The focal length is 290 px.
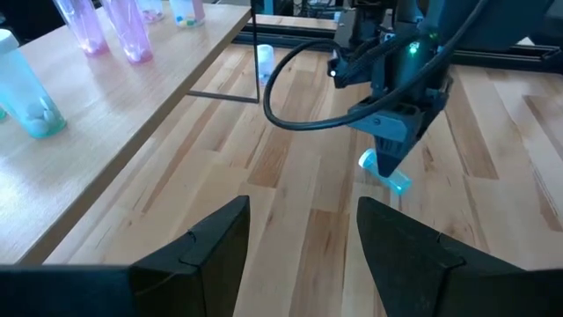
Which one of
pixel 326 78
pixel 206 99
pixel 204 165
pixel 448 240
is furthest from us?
pixel 326 78

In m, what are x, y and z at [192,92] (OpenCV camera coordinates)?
(-0.156, -0.116, 0.486)

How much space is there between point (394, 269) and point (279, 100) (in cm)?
41.0

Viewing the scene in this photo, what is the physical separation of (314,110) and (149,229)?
0.284 metres

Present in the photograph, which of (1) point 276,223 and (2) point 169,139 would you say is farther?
(2) point 169,139

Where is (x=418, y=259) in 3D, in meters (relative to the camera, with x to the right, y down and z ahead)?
(0.033, 0.024, 0.069)

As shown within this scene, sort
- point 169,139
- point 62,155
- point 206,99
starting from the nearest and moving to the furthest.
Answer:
point 62,155 < point 169,139 < point 206,99

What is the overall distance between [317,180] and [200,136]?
180mm

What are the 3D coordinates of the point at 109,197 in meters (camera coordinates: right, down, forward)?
(-0.204, 0.043, 0.332)

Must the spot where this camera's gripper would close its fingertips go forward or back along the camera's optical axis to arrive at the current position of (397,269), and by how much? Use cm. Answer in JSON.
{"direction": "back", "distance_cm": 3.1}

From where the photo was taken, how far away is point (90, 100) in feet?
0.718

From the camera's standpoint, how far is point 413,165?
0.364m

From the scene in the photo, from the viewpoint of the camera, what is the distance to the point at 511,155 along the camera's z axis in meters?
0.374

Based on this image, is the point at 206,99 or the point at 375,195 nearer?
the point at 375,195

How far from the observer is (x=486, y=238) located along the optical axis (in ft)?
0.957

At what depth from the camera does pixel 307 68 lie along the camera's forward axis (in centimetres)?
54.1

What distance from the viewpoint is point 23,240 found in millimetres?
136

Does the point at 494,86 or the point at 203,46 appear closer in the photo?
the point at 203,46

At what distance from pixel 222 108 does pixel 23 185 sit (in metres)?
0.313

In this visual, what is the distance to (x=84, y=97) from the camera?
0.222 m

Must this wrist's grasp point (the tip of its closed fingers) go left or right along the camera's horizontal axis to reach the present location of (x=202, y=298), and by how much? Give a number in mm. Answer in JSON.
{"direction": "left", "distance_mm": 26}

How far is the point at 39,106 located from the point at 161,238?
16.5cm

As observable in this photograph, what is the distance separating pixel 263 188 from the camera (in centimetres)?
34.0

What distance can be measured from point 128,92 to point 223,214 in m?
0.190

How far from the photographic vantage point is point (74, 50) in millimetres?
279

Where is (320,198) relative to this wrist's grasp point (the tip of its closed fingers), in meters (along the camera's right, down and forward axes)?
(0.033, 0.025, 0.221)

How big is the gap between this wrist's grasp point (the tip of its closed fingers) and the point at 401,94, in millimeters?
148
